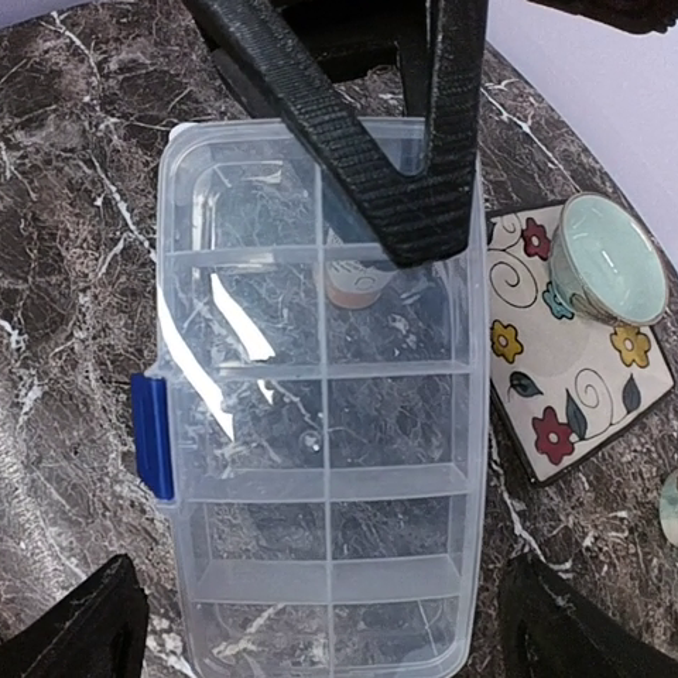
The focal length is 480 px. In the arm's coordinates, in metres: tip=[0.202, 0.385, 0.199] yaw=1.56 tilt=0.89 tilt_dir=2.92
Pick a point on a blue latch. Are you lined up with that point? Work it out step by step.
Blue latch: pixel (147, 391)
Going straight down, the gripper lands at: (322, 585)
Gap right in the image ≈ -0.037 m
Gap up in the image ≈ 0.038 m
Image right, in the arm's axes = (cos(yaw), sin(yaw)) = (cos(1.56), sin(1.56)) = (0.011, 1.000)
Image up, in the arm's axes = (-sin(yaw), cos(yaw)) = (-1.000, 0.011)
Move = gap right × image right + gap up × image up = -0.037 × (0.011, 1.000) + 0.038 × (-1.000, 0.011) = (-0.038, -0.037) m
Target = tip + move = (0.202, 0.385) + (-0.038, -0.037) = (0.164, 0.348) m
Distance to move = √((-0.038)² + (-0.037)²) = 0.053 m
Lined up (within 0.02 m)? 0.053 ≥ 0.02, so no
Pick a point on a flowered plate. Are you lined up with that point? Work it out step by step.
Flowered plate: pixel (575, 380)
Going straight down, the gripper lands at: (322, 585)
Gap right in the image ≈ 0.252 m
Gap up in the image ≈ 0.120 m
Image right, in the arm's axes = (cos(yaw), sin(yaw)) = (cos(1.56), sin(1.56)) = (0.011, 1.000)
Image up, in the arm's axes = (-sin(yaw), cos(yaw)) = (-1.000, 0.011)
Move = gap right × image right + gap up × image up = 0.252 × (0.011, 1.000) + 0.120 × (-1.000, 0.011) = (-0.117, 0.253) m
Target = tip + move = (0.202, 0.385) + (-0.117, 0.253) = (0.085, 0.638) m
Distance to move = √((-0.117)² + 0.253²) = 0.279 m
Lined up (within 0.02 m)? 0.279 ≥ 0.02, so no
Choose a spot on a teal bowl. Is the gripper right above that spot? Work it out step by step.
Teal bowl: pixel (609, 276)
Going straight down, the gripper lands at: (322, 585)
Gap right in the image ≈ 0.288 m
Gap up in the image ≈ 0.204 m
Image right, in the arm's axes = (cos(yaw), sin(yaw)) = (cos(1.56), sin(1.56)) = (0.011, 1.000)
Image up, in the arm's axes = (-sin(yaw), cos(yaw)) = (-1.000, 0.011)
Move = gap right × image right + gap up × image up = 0.288 × (0.011, 1.000) + 0.204 × (-1.000, 0.011) = (-0.201, 0.290) m
Target = tip + move = (0.202, 0.385) + (-0.201, 0.290) = (0.001, 0.675) m
Distance to move = √((-0.201)² + 0.290²) = 0.353 m
Lined up (within 0.02 m)? 0.353 ≥ 0.02, so no
